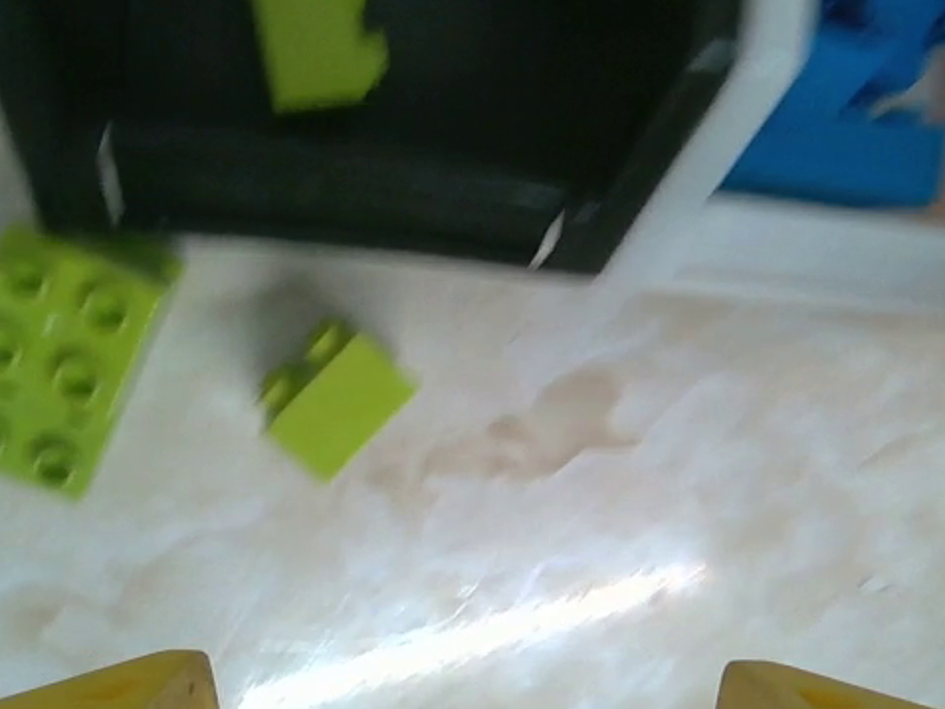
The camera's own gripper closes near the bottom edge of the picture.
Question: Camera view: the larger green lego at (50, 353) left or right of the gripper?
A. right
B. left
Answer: B.

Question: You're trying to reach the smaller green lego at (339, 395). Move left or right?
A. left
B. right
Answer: A.

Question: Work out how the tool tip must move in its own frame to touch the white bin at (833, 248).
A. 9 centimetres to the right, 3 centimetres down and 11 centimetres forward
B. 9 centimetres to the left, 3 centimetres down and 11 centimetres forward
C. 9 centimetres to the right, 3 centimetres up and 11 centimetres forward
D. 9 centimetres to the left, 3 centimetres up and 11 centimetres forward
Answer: C.

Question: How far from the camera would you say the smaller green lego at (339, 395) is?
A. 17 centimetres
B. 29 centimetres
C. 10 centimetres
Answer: A.

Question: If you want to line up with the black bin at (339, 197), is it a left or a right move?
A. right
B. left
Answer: B.

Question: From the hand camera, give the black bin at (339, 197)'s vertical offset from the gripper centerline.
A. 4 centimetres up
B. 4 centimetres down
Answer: A.

